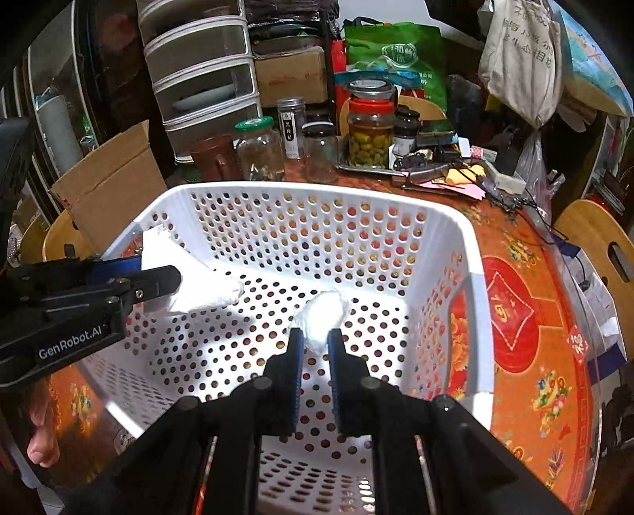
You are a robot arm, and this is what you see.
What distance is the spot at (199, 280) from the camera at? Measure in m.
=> 0.155 m
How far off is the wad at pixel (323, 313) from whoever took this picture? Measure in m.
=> 0.125 m
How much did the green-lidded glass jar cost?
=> I can't tell the jar's price from the photo.
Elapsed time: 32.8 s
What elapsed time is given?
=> 32.8 s
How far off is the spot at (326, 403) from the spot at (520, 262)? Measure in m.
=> 0.347 m
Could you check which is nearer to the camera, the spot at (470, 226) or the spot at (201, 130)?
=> the spot at (470, 226)
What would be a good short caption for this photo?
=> Gripper reaching into a white laundry-style basket
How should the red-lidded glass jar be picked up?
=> Grip it firmly around its body and keep it upright, rather than lifting it by the lid.
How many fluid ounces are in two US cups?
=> 16 fluid ounces
